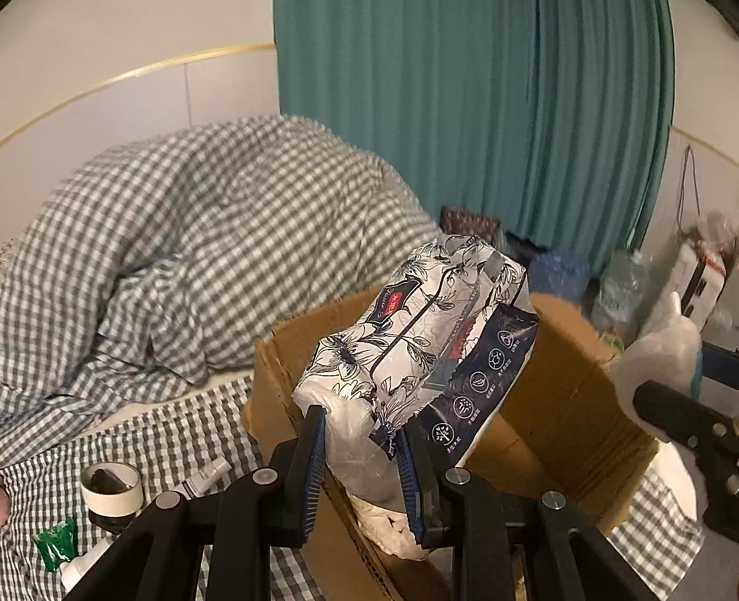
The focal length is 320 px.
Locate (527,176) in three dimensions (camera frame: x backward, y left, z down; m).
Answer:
(-1.934, -1.081, -0.874)

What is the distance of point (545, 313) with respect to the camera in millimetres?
278

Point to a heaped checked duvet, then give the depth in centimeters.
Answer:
(203, 263), 35.1 centimeters

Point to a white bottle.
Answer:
(84, 566)

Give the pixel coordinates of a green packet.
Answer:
(56, 544)

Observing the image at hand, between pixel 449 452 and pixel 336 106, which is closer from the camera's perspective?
pixel 449 452

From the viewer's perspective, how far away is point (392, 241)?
0.473m

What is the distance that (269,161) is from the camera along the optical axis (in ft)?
1.417

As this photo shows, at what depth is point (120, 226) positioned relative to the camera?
287 millimetres

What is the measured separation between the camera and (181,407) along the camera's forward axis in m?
0.376

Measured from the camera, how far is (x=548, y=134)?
1.684 metres

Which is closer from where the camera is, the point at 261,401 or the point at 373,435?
the point at 373,435

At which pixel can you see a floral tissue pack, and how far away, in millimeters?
[418, 337], 135 millimeters

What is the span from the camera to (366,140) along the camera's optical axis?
1366mm

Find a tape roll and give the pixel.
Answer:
(111, 494)

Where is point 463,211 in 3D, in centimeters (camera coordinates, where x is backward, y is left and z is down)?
(-185.5, -56.6, -54.1)

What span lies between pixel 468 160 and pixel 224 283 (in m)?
1.769

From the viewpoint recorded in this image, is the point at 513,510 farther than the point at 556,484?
No

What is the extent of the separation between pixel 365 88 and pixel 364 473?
148.3 cm

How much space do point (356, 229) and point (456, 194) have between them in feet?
5.222

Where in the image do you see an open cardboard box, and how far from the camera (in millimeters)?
(571, 410), 259 millimeters

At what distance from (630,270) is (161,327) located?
1.803m

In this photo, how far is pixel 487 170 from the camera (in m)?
1.825
